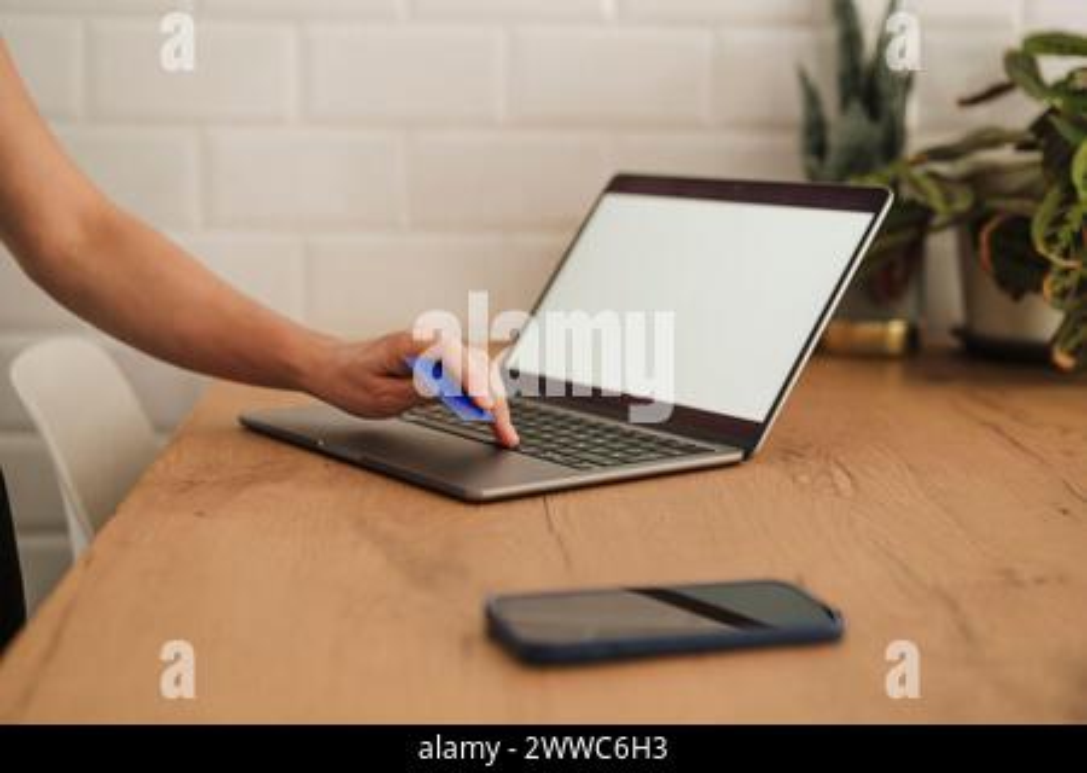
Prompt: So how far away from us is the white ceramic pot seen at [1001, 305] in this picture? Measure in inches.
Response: approx. 70.6in

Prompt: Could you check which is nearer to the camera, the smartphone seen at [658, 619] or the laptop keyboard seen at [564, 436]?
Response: the smartphone

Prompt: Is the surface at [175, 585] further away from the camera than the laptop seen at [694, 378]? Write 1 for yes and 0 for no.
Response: 0

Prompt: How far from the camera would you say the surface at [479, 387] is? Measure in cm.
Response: approx. 137.6cm

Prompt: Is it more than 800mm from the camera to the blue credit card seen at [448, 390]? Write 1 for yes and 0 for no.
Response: 1

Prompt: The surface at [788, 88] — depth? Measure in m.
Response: approx. 1.923m

